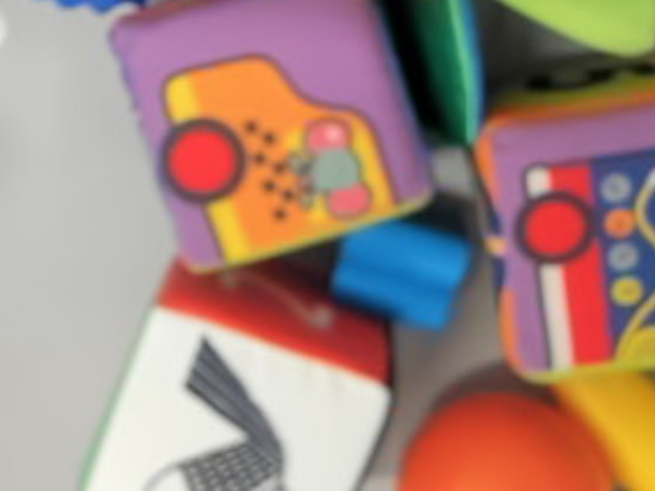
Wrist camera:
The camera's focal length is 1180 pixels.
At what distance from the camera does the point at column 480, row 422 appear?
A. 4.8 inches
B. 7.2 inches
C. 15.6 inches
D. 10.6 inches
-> C
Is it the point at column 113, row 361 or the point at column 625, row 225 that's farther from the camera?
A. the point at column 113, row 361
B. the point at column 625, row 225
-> A
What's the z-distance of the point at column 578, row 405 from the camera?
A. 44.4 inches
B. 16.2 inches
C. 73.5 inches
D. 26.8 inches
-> B
